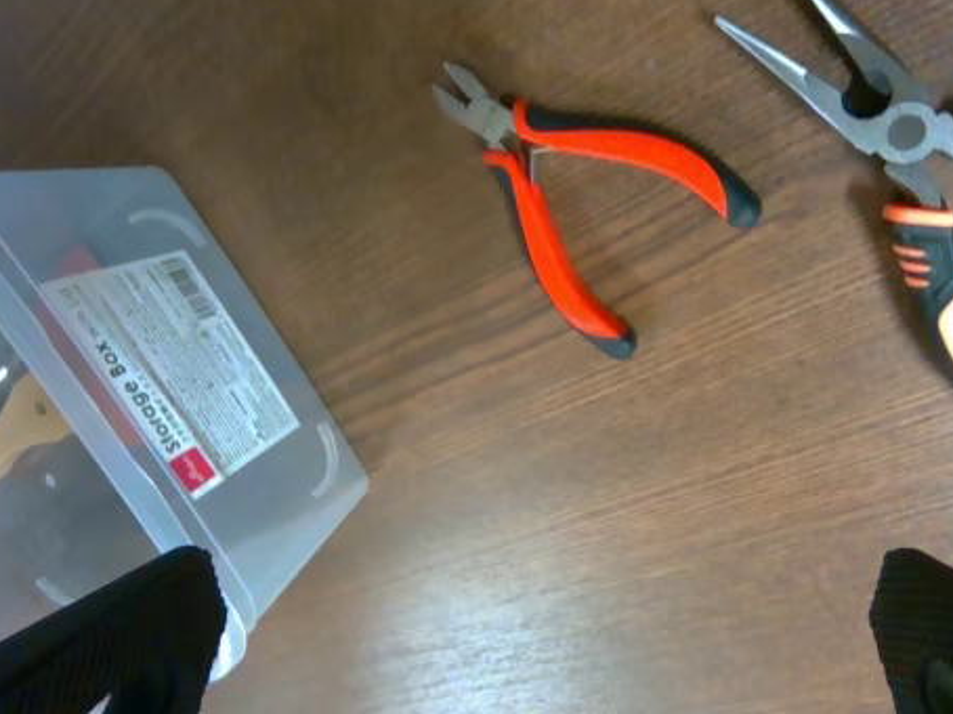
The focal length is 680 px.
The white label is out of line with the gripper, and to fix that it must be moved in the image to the right.
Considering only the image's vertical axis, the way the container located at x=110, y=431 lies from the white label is down.
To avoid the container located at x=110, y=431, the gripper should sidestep right.
